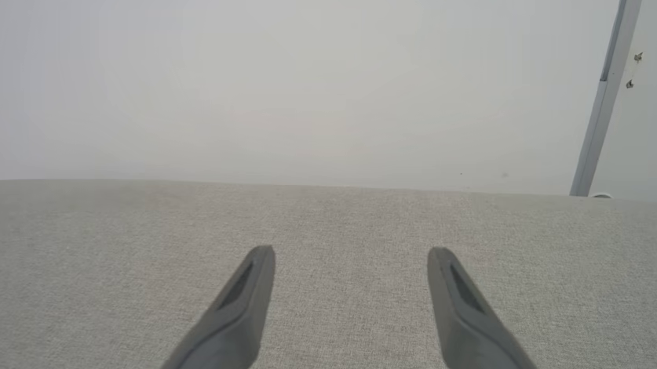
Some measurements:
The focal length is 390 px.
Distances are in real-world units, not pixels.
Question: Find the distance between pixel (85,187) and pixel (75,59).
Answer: about 233 millimeters

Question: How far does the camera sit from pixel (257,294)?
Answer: about 92 millimeters

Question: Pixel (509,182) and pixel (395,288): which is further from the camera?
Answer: pixel (509,182)

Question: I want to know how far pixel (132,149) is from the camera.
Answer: about 653 millimeters

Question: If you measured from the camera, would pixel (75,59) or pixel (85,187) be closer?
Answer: pixel (85,187)

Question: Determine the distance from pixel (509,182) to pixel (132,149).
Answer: about 603 millimeters

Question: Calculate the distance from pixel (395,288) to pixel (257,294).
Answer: about 202 millimeters

